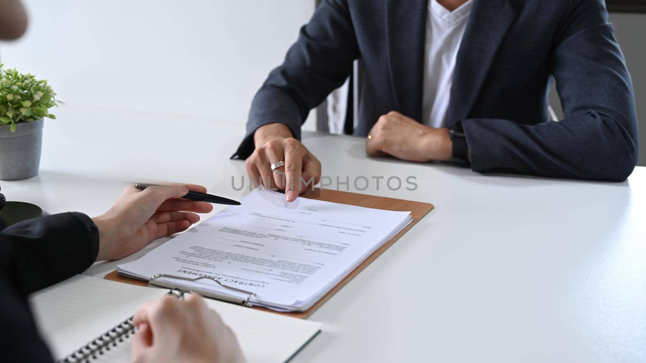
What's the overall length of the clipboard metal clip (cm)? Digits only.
10.1
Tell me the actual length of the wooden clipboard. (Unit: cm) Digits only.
41.9
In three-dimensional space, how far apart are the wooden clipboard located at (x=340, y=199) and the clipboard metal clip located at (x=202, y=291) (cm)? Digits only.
32.3
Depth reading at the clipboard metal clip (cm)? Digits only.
92.3
